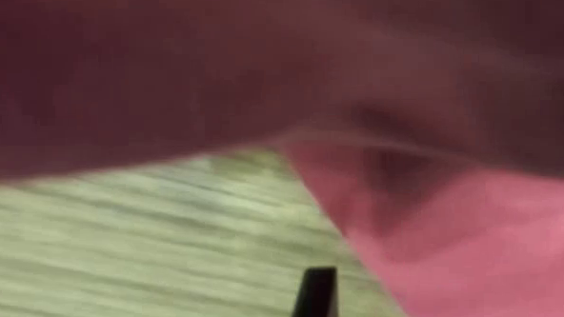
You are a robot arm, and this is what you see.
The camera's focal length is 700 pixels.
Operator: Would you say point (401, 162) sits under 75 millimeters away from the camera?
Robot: No
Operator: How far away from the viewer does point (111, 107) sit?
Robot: 164 millimeters
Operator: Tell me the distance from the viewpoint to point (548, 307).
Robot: 185 millimeters
